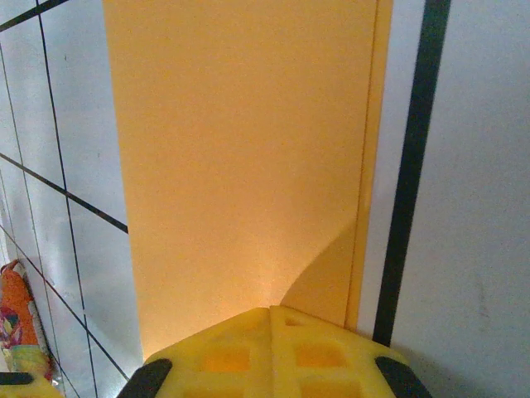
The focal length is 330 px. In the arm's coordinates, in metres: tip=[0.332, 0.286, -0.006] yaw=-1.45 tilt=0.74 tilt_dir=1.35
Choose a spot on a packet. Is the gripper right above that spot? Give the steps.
Packet: pixel (16, 323)
Where the gripper would land: (272, 323)
Error right in the image ≈ -0.314 m
Error up in the image ≈ -0.128 m
Image right, in the arm's axes = (cos(yaw), sin(yaw)) = (cos(-1.45), sin(-1.45)) = (0.121, -0.993)
Image up, in the arm's axes = (-sin(yaw), cos(yaw)) = (0.993, 0.121)
Move = error right × image right + error up × image up = -0.314 × (0.121, -0.993) + (-0.128) × (0.993, 0.121) = (-0.165, 0.296) m
Target = tip + move = (0.332, 0.286) + (-0.165, 0.296) = (0.167, 0.582) m
Length of the move = √((-0.165)² + 0.296²) = 0.339 m
Lined up (within 0.02 m)? 0.339 ≥ 0.02, so no
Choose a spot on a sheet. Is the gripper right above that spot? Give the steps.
Sheet: pixel (240, 157)
Where the gripper would land: (272, 323)
Error right in the image ≈ -0.003 m
Error up in the image ≈ 0.047 m
Image right, in the arm's axes = (cos(yaw), sin(yaw)) = (cos(-1.45), sin(-1.45)) = (0.121, -0.993)
Image up, in the arm's axes = (-sin(yaw), cos(yaw)) = (0.993, 0.121)
Move = error right × image right + error up × image up = -0.003 × (0.121, -0.993) + 0.047 × (0.993, 0.121) = (0.046, 0.009) m
Target = tip + move = (0.332, 0.286) + (0.046, 0.009) = (0.378, 0.295) m
Length of the move = √(0.046² + 0.009²) = 0.047 m
Lined up (within 0.02 m)? 0.047 ≥ 0.02, so no
